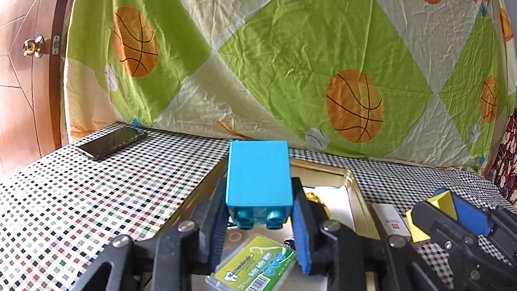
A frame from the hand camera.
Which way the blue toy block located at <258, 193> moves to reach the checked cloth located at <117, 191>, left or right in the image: left.
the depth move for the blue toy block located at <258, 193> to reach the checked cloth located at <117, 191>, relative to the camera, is farther
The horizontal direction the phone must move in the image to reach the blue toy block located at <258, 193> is right.
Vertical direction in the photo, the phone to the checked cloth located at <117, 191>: down.
